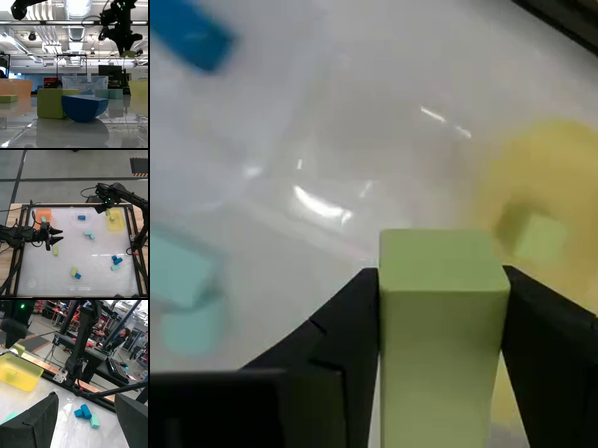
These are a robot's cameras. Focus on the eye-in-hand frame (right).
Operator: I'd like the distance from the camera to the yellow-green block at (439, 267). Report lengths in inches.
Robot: 4 in
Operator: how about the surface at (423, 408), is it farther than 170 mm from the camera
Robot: no
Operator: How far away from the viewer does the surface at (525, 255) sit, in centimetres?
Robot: 26 cm
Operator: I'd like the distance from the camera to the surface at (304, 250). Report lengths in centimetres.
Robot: 30 cm
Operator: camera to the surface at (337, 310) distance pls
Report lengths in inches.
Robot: 3 in
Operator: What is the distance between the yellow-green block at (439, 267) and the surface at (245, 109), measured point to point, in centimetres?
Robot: 23 cm
